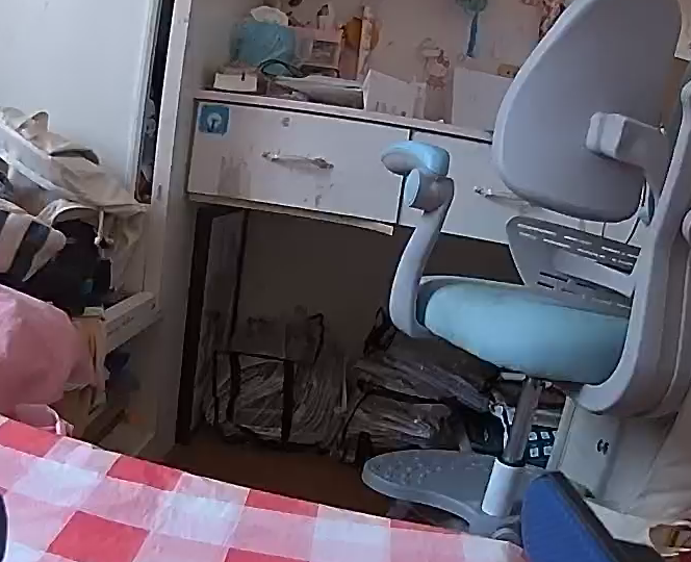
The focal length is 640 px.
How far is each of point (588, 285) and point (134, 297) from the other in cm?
77.1

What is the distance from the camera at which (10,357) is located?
61.2 cm

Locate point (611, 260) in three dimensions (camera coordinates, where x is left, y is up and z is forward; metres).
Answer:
(-0.322, 0.026, 0.727)

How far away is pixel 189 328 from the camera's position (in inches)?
54.70

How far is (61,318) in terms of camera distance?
2.422 ft

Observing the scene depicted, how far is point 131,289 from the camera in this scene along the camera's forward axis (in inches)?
45.13

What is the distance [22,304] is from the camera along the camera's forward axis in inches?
26.94

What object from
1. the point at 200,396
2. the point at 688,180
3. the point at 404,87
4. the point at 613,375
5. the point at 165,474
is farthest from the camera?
the point at 200,396

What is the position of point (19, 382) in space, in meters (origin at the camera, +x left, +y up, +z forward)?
(0.346, -0.108, 0.615)

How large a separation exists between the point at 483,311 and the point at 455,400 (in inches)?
31.90

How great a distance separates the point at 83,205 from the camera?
101.3 centimetres

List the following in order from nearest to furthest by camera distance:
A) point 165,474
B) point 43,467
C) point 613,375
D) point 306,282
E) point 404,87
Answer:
point 43,467 < point 165,474 < point 613,375 < point 404,87 < point 306,282

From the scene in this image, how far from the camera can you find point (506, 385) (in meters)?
1.549

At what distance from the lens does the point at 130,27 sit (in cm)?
113.0

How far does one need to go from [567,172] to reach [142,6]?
0.869 metres

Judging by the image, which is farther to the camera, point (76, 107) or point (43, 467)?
point (76, 107)

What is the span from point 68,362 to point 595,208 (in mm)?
644

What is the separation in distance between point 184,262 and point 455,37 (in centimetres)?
92.4

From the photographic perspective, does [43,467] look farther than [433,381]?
No

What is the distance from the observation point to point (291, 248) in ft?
5.774

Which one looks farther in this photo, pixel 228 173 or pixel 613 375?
pixel 228 173

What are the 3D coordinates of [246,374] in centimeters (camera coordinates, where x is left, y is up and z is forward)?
(23.0, -21.7, 147.3)

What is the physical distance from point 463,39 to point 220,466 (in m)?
1.235
